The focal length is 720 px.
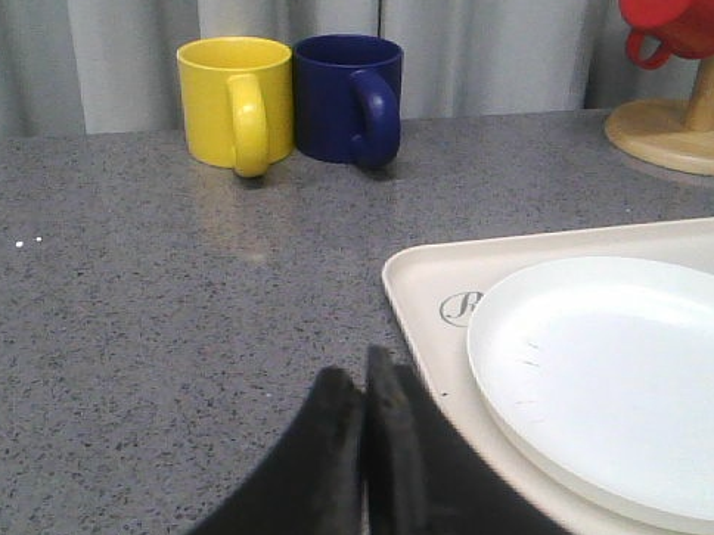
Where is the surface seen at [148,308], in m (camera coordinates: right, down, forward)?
(-0.118, 0.023, 0.413)

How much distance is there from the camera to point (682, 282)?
1.351ft

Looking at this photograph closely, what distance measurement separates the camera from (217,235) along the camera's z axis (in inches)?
19.08

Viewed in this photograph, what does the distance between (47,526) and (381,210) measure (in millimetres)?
304

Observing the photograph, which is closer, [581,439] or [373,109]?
[581,439]

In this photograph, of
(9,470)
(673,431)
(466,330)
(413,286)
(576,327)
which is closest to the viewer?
(9,470)

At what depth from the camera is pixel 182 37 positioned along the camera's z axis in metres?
0.619

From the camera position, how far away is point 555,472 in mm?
307

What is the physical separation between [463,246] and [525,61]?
0.918ft

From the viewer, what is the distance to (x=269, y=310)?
1.355 ft

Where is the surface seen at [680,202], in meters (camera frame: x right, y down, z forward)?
(0.238, -0.048, 0.533)

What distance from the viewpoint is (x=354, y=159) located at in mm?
571

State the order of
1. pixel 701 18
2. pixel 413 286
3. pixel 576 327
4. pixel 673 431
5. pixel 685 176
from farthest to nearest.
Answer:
pixel 685 176 > pixel 701 18 > pixel 413 286 > pixel 576 327 > pixel 673 431

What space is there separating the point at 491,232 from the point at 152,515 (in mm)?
291

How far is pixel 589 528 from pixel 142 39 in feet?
1.651

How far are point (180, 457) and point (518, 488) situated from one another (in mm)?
146

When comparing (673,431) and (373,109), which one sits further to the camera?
(373,109)

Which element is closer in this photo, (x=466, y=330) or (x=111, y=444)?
(x=111, y=444)

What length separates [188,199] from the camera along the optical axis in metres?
0.527

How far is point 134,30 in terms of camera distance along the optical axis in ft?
1.942

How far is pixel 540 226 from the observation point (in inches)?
19.73

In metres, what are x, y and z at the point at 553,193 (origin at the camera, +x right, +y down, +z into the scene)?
(0.148, -0.056, 0.543)

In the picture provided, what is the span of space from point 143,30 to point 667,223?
0.432 meters
